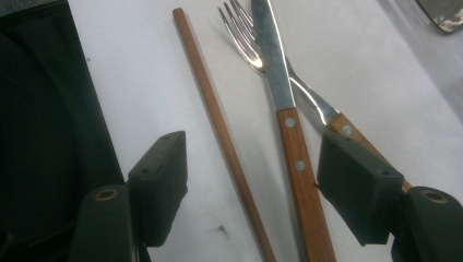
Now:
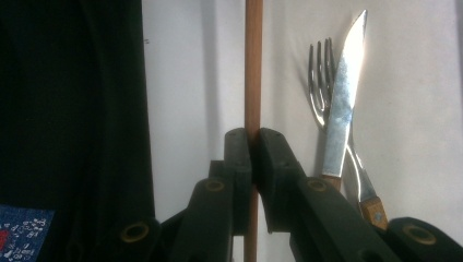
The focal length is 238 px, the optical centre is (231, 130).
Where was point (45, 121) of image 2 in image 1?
[27, 165]
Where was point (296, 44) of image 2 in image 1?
[214, 18]
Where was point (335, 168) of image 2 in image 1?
[287, 101]
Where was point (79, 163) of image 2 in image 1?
[66, 196]
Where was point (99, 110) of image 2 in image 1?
[76, 143]
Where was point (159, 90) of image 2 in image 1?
[109, 92]
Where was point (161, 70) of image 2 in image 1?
[106, 77]
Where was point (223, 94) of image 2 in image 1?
[164, 77]
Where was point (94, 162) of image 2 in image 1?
[81, 191]
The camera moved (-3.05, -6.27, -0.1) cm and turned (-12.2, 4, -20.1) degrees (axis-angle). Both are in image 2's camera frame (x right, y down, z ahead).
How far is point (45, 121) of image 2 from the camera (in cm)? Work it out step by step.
Match in image 1: (27, 165)
Lens distortion: small
Corrected for the turn = (27, 165) rotated by (12.2, -4, 20.1) degrees = (1, 34)
Disparity in y = 34 - 121 = -87 px
Pixels from centre = 34 - 130 = -96 px
Depth = (focal length × move down - pixels from centre × move ahead) / disparity = (238 × (-6.27) - (-96) × (-0.1)) / (-87) = (-1492.26 - 9.6) / (-87) = -1501.86 / (-87) = 17.3 cm
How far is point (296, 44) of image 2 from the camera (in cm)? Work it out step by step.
Match in image 1: (214, 18)
Lens distortion: small
Corrected for the turn = (214, 18) rotated by (12.2, -4, 20.1) degrees = (249, -53)
Disparity in y = -53 - 44 = -97 px
Pixels from centre = -53 - 130 = -183 px
Depth = (focal length × move down - pixels from centre × move ahead) / disparity = (238 × (-6.27) - (-183) × (-0.1)) / (-97) = (-1492.26 - 18.3) / (-97) = -1510.56 / (-97) = 15.6 cm
